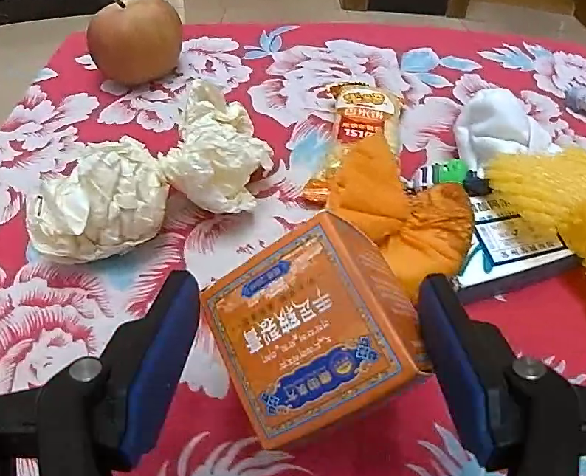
Of the two, the spot at column 223, row 302 and the spot at column 197, row 247, the one nearest the camera is the spot at column 223, row 302.
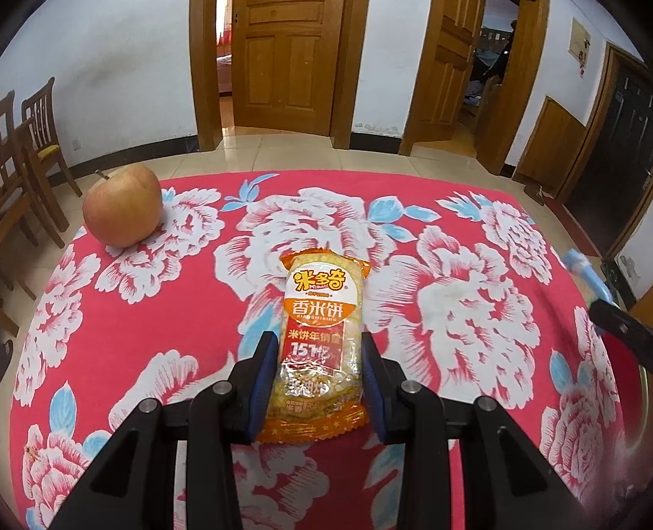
Of the two, the spot at column 305, row 128 and the spot at column 363, row 229, the one nearest the camera is the spot at column 363, row 229.
